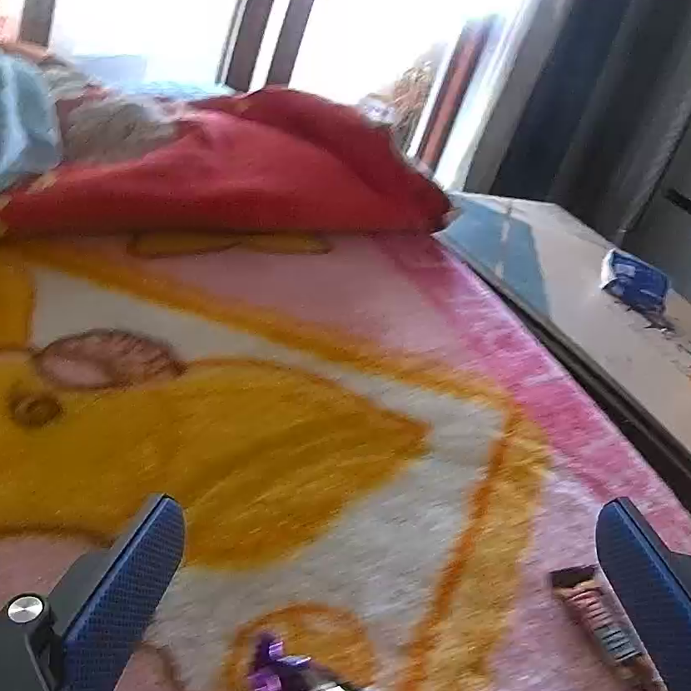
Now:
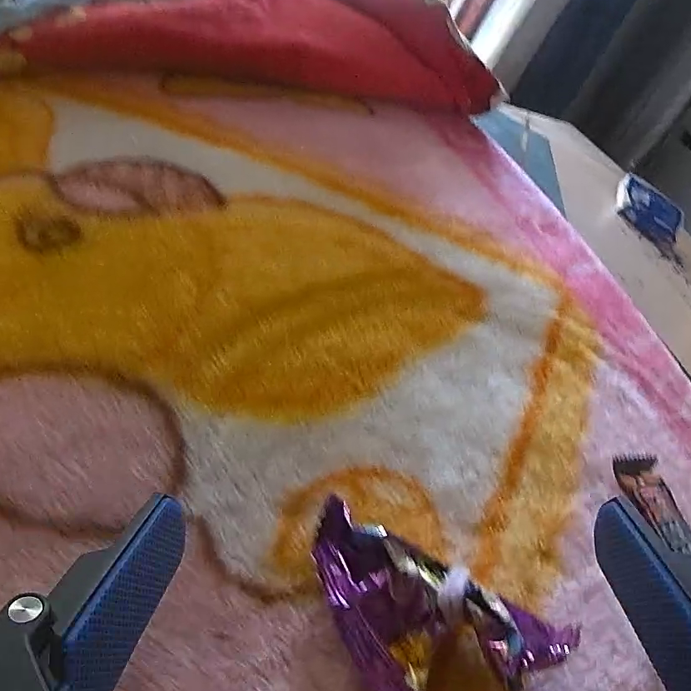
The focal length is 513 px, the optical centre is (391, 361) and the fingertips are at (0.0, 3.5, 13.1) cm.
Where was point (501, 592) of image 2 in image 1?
out of view
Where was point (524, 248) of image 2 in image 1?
[473, 371]
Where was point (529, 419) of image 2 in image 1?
[465, 544]
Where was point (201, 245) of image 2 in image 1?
[163, 413]
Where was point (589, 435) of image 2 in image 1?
[530, 551]
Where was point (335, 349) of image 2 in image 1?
[280, 500]
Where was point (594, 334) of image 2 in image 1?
[544, 446]
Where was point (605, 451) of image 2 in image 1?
[547, 563]
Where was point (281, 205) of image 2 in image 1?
[234, 366]
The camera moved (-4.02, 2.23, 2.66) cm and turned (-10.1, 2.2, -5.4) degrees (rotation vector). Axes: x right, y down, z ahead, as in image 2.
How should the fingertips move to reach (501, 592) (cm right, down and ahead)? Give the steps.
Same point in image 1: out of view, so can't triangulate
Estimated depth ≈ 15.6 cm
Right of the camera ≈ 3.7 cm
Down from the camera ≈ 7.7 cm
Offset = (right, down, depth) - fingertips = (3.7, 7.7, 15.6) - (0.0, 3.5, 13.1) = (3.7, 4.2, 2.5) cm
Between the fingers? no
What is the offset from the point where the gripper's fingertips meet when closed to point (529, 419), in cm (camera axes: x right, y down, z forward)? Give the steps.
Same point in image 1: (465, 544)
Lens distortion: small
Corrected for the turn = (465, 544) rotated by (10.1, -2.2, 5.4) degrees = (430, 452)
Parallax in x = 430 - 529 = -99 px
Pixels from centre = 430 - 391 = 39 px
Depth = (focal length · move right - pixels from centre · move ahead) / parallax = (513 · (-4.02) - 39 · 2.66) / (-99) = (-2062.26 - 103.74) / (-99) = -2166 / (-99) = 21.9 cm
Right of the camera = (x - centre x) · depth / focal length = (529 - 391) · 21.9 / 513 = 5.9 cm
Down from the camera = (y - centre y) · depth / focal length = (419 - 361) · 21.9 / 513 = 2.5 cm
Offset = (right, down, depth) - fingertips = (5.9, 2.5, 21.9) - (0.0, 3.5, 13.1) = (5.9, -1.0, 8.8) cm
Between the fingers? no
